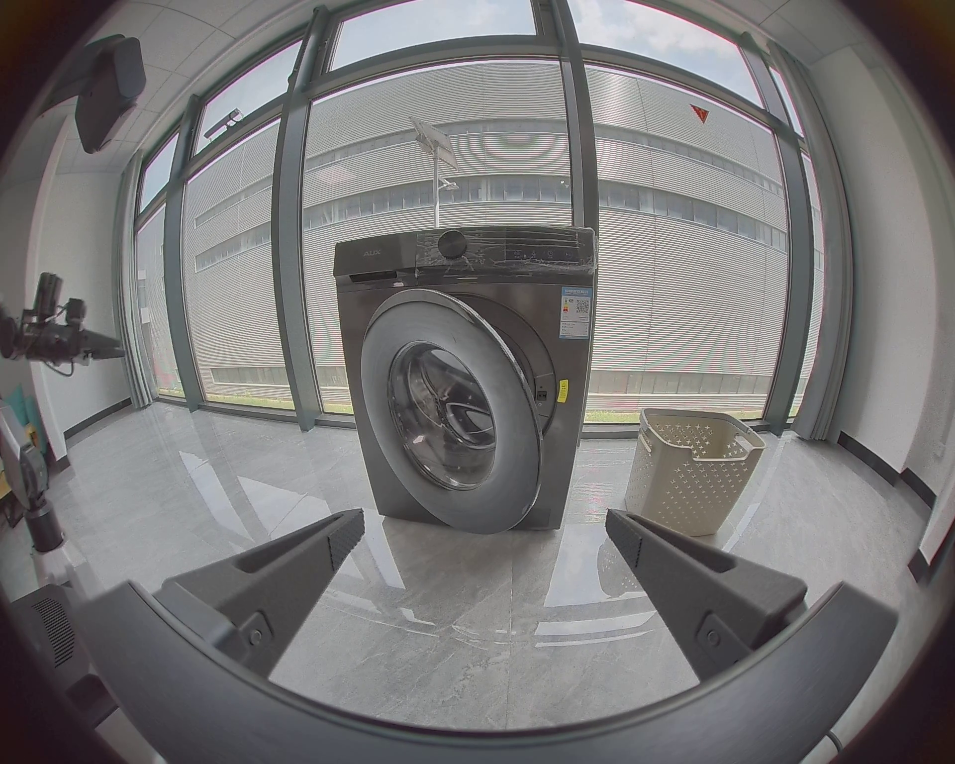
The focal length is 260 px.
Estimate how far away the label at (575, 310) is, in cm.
54.0
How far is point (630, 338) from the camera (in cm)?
111.7
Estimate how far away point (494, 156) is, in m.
0.953
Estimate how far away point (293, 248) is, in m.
1.117
